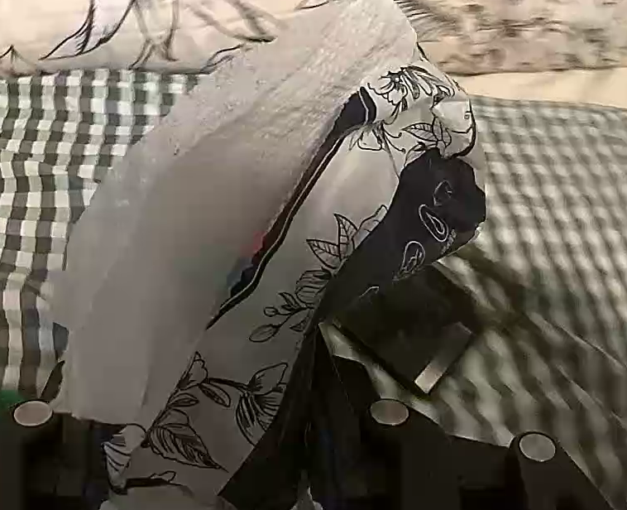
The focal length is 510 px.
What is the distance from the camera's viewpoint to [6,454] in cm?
6.2

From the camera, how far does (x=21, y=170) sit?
0.274 metres

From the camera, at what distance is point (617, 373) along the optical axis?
0.848 ft

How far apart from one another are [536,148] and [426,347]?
0.213 metres

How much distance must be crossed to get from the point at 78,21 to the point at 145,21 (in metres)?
0.047

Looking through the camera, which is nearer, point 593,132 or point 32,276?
point 32,276

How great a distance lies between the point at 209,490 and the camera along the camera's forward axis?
86 millimetres

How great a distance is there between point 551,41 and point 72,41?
407 mm

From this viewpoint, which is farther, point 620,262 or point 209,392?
point 620,262

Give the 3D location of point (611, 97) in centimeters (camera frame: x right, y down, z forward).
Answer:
(30.2, -13.8, 42.3)

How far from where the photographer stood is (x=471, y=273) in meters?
0.291

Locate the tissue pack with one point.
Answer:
(277,252)

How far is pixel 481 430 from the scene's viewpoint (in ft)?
0.768

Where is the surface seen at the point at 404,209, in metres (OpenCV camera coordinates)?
(0.020, -0.009, 0.108)

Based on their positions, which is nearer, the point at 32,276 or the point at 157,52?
the point at 32,276

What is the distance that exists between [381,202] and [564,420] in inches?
8.15

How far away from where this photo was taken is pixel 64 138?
30.1cm

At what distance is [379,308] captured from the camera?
0.787 feet
